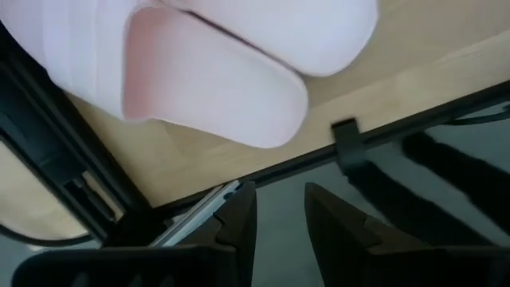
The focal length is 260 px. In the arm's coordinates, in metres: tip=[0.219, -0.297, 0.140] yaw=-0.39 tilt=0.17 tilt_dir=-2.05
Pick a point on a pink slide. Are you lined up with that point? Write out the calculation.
Pink slide: at (192, 63)
Spot straight below the gripper: (271, 93)
Error right in the picture ≈ -0.066 m
Error up in the picture ≈ 0.025 m
Picture right, in the arm's axes = (cos(yaw), sin(yaw)) = (cos(-0.39), sin(-0.39)) = (0.925, -0.380)
Picture up, in the arm's axes = (-sin(yaw), cos(yaw)) = (0.380, 0.925)
Move = error right * picture right + error up * picture up = -0.066 * (0.925, -0.380) + 0.025 * (0.380, 0.925) = (-0.052, 0.048) m
Target = tip + move = (0.219, -0.297) + (-0.052, 0.048) = (0.167, -0.249) m
Length of the move = sqrt((-0.052)^2 + 0.048^2) = 0.071 m
Lined up (within 0.02 m)? 0.071 >= 0.02, so no
